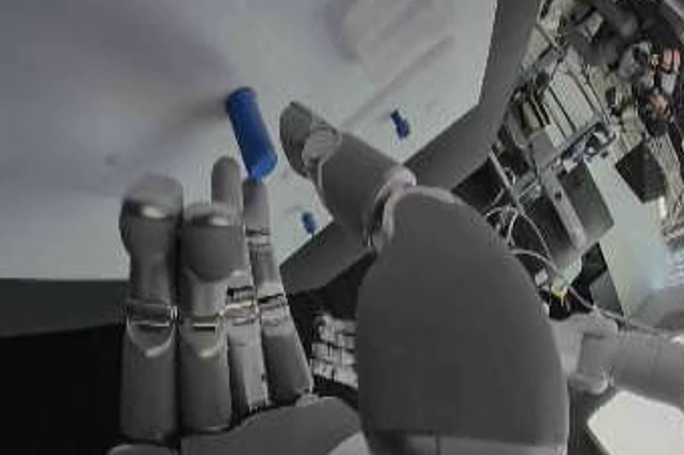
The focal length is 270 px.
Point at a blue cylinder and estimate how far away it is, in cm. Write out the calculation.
Position in the image: (256, 149)
Endpoints: (237, 89), (266, 175)
Apparent size = sqrt((266 - 237)**2 + (175 - 89)**2) = 91 px
Actual size ~ 4.4 cm
Depth = focal length * actual size / apparent size = 270 * 4.4 / 91 = 13.1 cm
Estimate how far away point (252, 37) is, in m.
0.119
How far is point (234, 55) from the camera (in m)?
0.122
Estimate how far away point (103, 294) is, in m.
0.239
